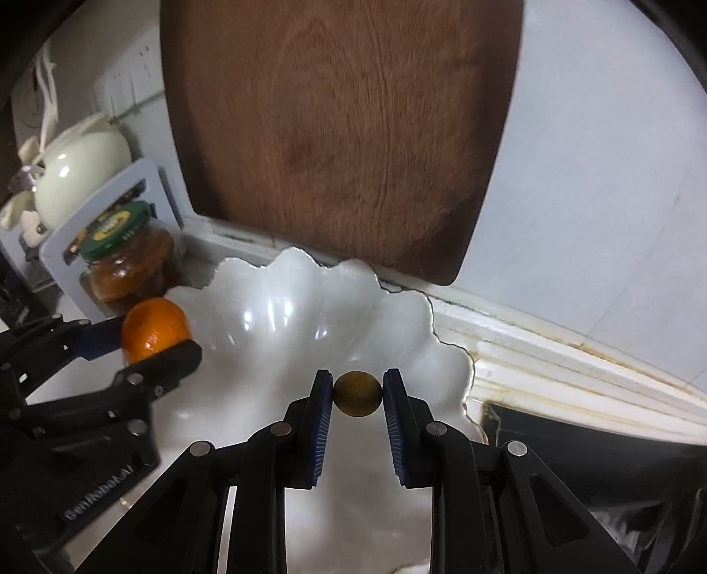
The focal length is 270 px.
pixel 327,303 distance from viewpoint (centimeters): 25.1
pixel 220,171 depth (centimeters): 18.9
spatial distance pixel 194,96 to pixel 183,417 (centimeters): 27.3
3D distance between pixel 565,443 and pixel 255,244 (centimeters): 39.9
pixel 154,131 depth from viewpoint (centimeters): 21.1
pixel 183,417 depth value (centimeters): 19.2
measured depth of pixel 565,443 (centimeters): 18.1
